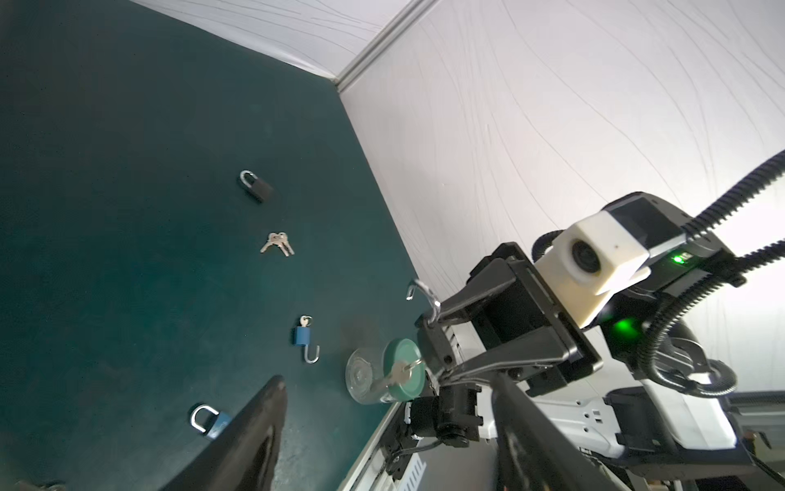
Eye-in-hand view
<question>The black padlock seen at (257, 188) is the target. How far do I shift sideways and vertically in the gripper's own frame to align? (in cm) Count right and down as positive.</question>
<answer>[-20.4, 4.8]</answer>
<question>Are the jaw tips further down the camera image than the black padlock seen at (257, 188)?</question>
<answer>yes</answer>
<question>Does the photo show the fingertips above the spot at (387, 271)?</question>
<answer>no</answer>
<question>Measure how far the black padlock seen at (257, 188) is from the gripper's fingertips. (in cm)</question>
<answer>42.5</answer>
